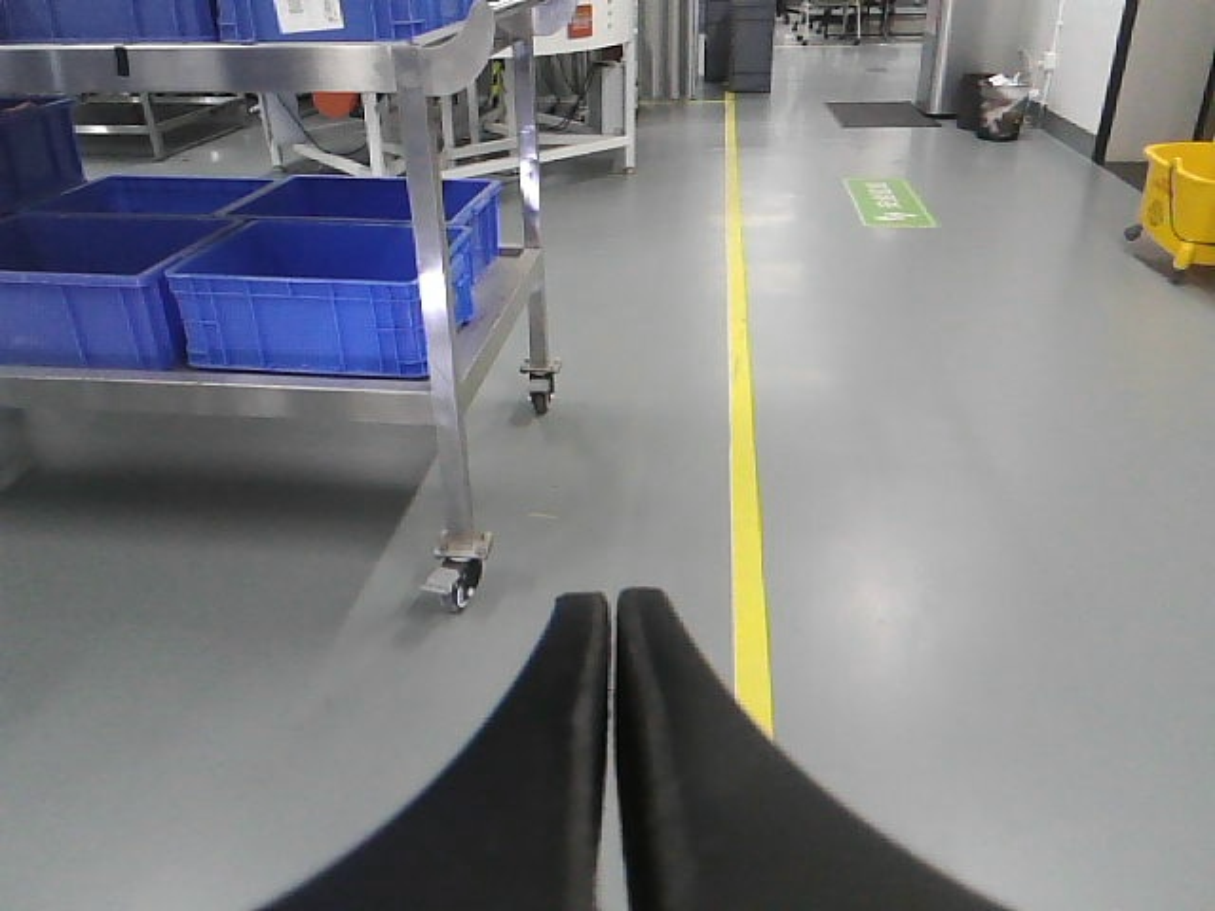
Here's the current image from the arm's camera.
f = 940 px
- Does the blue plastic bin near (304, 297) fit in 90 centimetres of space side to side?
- yes
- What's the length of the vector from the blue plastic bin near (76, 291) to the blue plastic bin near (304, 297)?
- roughly 36.6 centimetres
